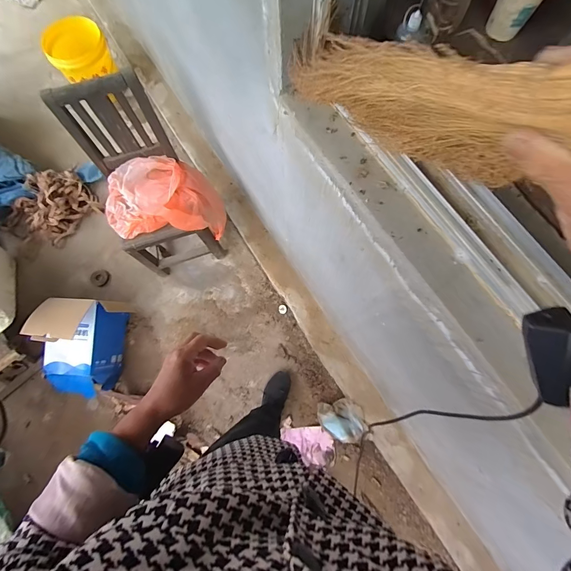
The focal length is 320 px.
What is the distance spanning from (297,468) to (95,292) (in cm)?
139.0

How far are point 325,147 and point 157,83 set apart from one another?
1.453 metres

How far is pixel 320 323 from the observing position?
1.292 m

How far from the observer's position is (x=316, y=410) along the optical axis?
126.9 centimetres

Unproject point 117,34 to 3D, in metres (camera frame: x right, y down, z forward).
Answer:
(-0.841, -1.260, 1.624)

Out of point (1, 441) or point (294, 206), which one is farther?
point (1, 441)

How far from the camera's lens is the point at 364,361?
113.9cm

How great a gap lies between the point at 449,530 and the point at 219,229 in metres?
1.351

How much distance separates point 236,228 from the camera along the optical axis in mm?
1478

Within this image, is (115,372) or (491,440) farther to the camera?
(115,372)

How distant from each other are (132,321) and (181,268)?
30.2 cm

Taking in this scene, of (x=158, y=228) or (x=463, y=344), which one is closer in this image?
(x=463, y=344)

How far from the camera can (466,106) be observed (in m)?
0.223

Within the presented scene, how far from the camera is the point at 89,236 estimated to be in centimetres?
148.5

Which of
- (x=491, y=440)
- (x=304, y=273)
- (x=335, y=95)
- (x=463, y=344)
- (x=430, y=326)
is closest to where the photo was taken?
(x=335, y=95)

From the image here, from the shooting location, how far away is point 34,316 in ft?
3.757

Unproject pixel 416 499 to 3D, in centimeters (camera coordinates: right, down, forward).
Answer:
(47.6, 77.5, 117.2)

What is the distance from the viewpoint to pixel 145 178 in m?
1.157

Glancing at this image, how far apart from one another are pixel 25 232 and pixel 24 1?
128.6cm

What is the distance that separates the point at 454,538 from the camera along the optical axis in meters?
1.112

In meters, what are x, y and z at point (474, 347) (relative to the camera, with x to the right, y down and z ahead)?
(0.267, 0.088, 0.456)

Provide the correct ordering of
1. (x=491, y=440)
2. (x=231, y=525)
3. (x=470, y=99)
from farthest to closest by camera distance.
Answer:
1. (x=491, y=440)
2. (x=231, y=525)
3. (x=470, y=99)

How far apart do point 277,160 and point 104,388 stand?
1113 millimetres
